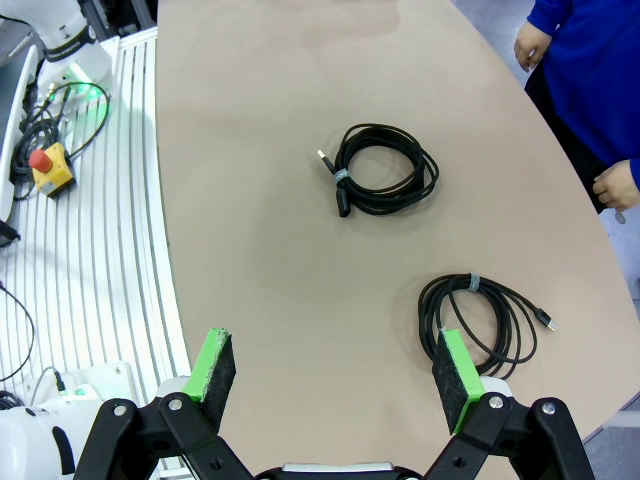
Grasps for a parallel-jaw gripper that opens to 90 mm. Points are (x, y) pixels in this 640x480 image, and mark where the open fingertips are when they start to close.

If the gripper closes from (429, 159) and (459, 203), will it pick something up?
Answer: No

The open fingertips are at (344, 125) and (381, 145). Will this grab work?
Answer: No

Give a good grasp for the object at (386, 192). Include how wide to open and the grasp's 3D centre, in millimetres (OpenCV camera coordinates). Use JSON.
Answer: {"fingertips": [[399, 174], [441, 188]], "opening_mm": 57, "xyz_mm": [128, -84, 441]}

